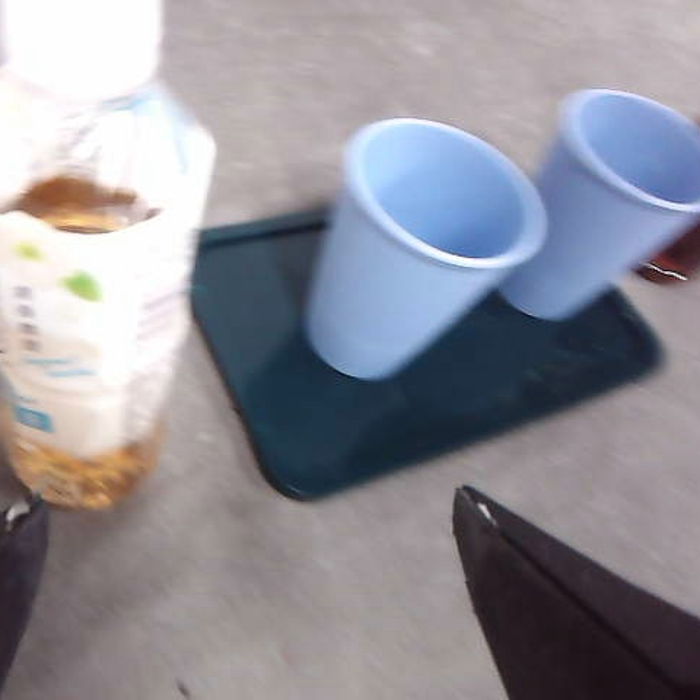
Looking at the bottle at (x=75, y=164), you'd find the gripper off to the right in this shot.
Toward the cap at (x=82, y=50), the bottle must move in the image in this vertical direction: up.
The gripper is, relative to the cap at (x=82, y=50) in this image, on the right.
